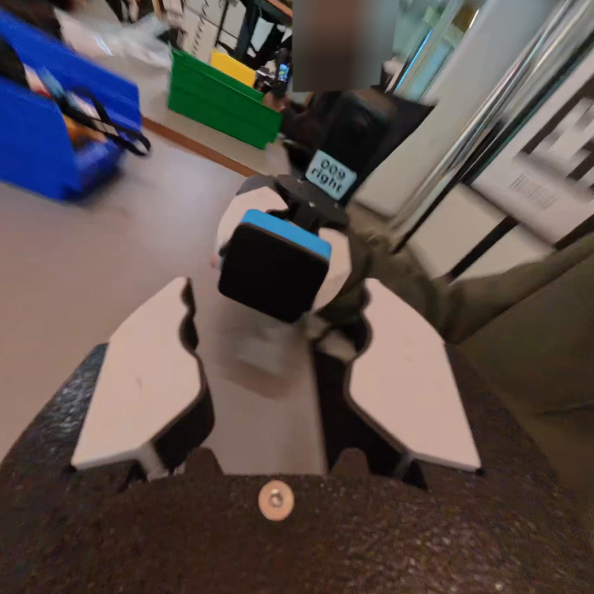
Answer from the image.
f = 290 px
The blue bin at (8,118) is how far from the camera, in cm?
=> 24.2
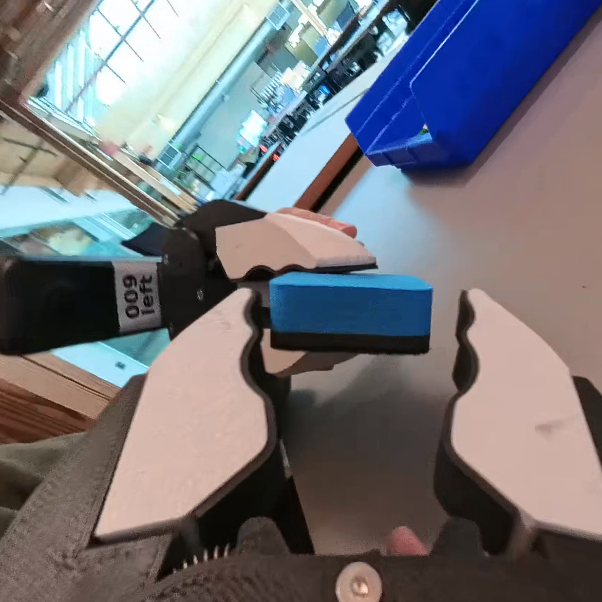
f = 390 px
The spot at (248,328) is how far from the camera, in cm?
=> 10.8
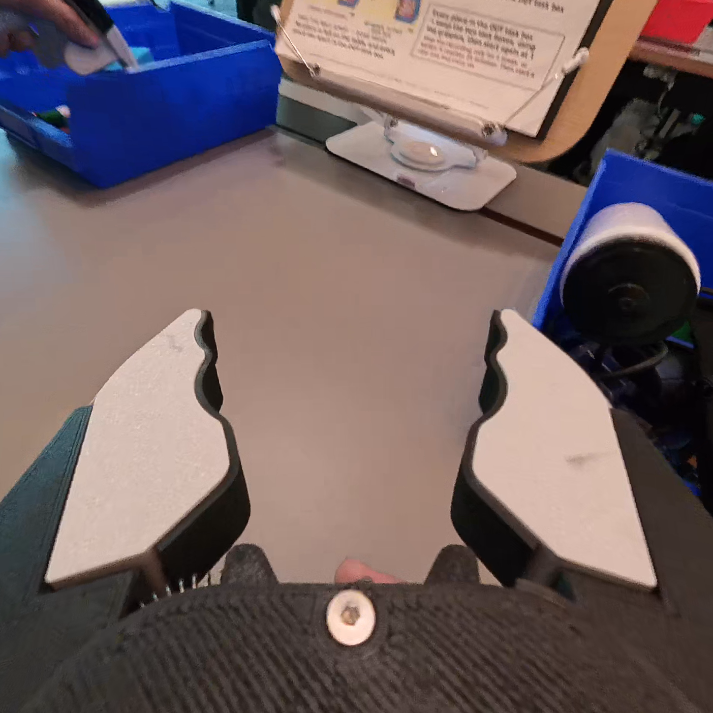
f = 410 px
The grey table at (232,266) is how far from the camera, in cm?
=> 35.9
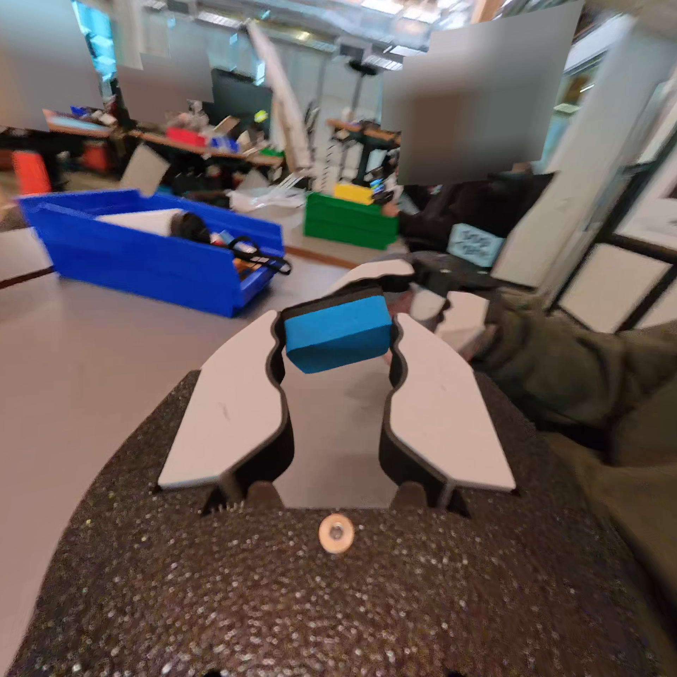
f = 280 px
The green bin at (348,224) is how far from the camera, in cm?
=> 83.6
